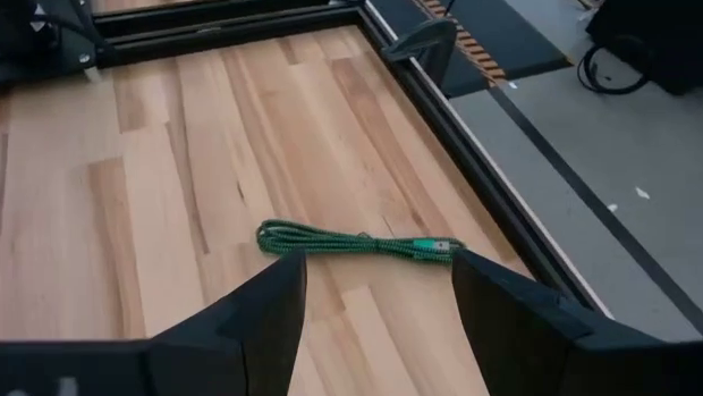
Next: pixel (702, 62) or pixel (245, 57), which is closer to the camera?
Options: pixel (245, 57) | pixel (702, 62)
pixel (245, 57)
Next: pixel (91, 170) or pixel (542, 199), which is closer to the camera?
Options: pixel (542, 199) | pixel (91, 170)
pixel (91, 170)
Next: pixel (635, 174) or pixel (85, 13), which is closer to the camera?
Options: pixel (635, 174) | pixel (85, 13)
pixel (85, 13)
Can you tell how far pixel (630, 162) is from the camera?
Options: 4.30 meters | 2.10 meters | 3.01 meters | 1.47 meters
1.47 meters
How much is the distance from pixel (91, 170) to pixel (635, 174)?
Options: 0.40 meters | 0.84 meters | 1.75 meters | 0.19 meters
1.75 meters
